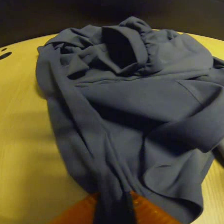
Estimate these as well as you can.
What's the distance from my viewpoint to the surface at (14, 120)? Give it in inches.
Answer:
8.2 in
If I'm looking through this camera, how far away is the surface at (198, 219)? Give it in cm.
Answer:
10.1 cm
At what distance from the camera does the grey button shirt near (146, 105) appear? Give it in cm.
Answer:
15.7 cm
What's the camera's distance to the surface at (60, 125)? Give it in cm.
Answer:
18.2 cm
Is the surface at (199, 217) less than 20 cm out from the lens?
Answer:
Yes
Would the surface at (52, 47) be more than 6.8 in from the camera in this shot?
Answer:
Yes
